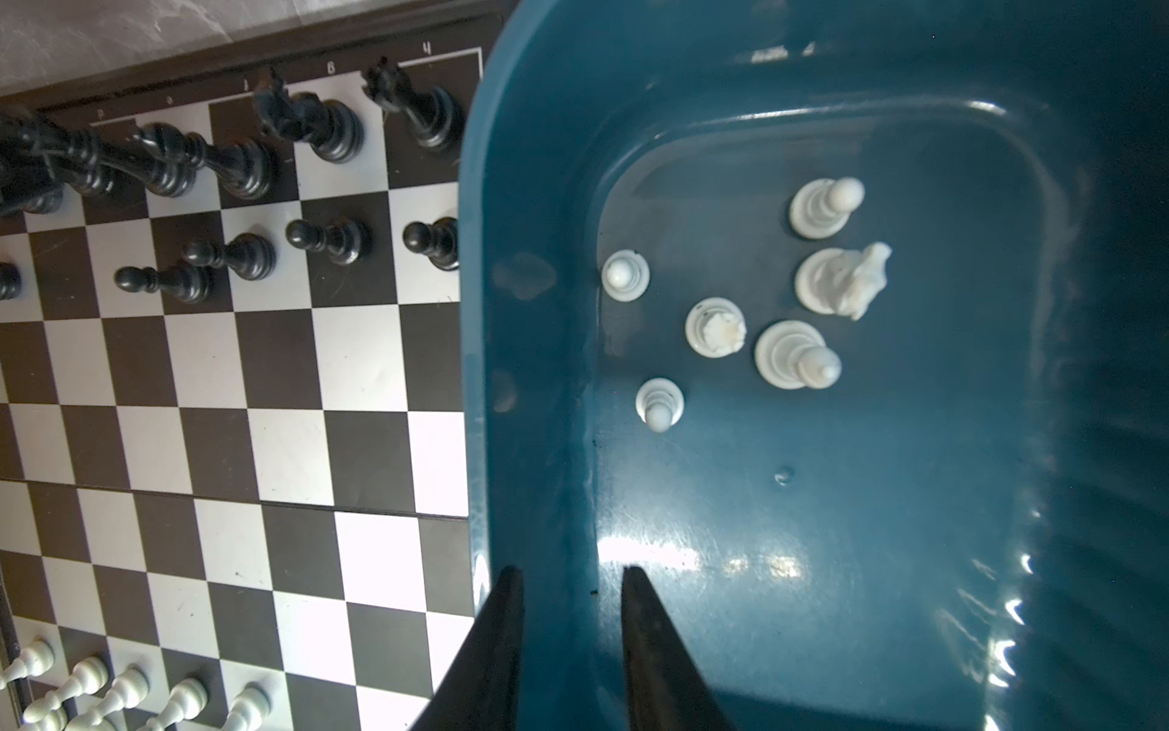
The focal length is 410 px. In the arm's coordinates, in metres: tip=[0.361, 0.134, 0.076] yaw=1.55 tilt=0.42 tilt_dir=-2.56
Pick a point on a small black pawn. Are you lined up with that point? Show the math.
Small black pawn: pixel (343, 237)
Going straight down, the gripper lands at: (605, 482)
Offset right in the image: about -0.083 m
Offset up in the image: about 0.080 m
Image right, in the arm's axes = (cos(yaw), sin(yaw)) = (cos(1.55), sin(1.55)) = (0.021, 1.000)
Image up, in the arm's axes = (-sin(yaw), cos(yaw)) = (-1.000, 0.021)
Move = offset right * image right + offset up * image up = -0.083 * (0.021, 1.000) + 0.080 * (-1.000, 0.021) = (-0.082, -0.081) m
Goal = tip + move = (0.361, 0.134) + (-0.082, -0.081) = (0.279, 0.053) m
Length of the move = sqrt((-0.082)^2 + (-0.081)^2) = 0.115 m
Lined up (within 0.02 m)? 0.115 >= 0.02, so no
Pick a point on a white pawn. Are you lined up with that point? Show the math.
White pawn: pixel (825, 199)
Going straight down, the gripper lands at: (605, 482)
Offset right in the image: about 0.061 m
Offset up in the image: about 0.086 m
Image right, in the arm's axes = (cos(yaw), sin(yaw)) = (cos(1.55), sin(1.55)) = (0.021, 1.000)
Image up, in the arm's axes = (-sin(yaw), cos(yaw)) = (-1.000, 0.021)
Move = offset right * image right + offset up * image up = 0.061 * (0.021, 1.000) + 0.086 * (-1.000, 0.021) = (-0.085, 0.063) m
Goal = tip + move = (0.361, 0.134) + (-0.085, 0.063) = (0.276, 0.197) m
Length of the move = sqrt((-0.085)^2 + 0.063^2) = 0.106 m
Lined up (within 0.02 m)? 0.106 >= 0.02, so no
